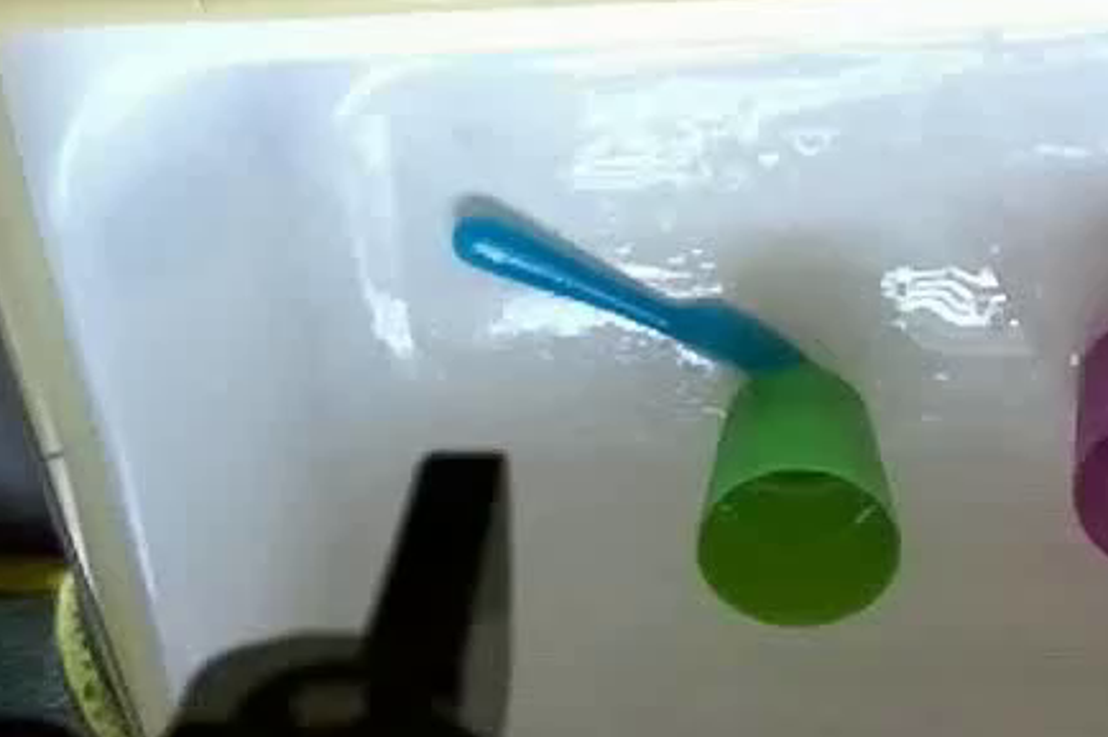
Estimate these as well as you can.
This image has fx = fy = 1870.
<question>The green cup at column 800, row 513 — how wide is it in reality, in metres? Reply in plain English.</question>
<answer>The span of the green cup at column 800, row 513 from edge to edge is 0.072 metres.</answer>
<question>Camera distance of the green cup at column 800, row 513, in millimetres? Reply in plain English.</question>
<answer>The estimated depth of the green cup at column 800, row 513 from the camera is 740 millimetres.</answer>
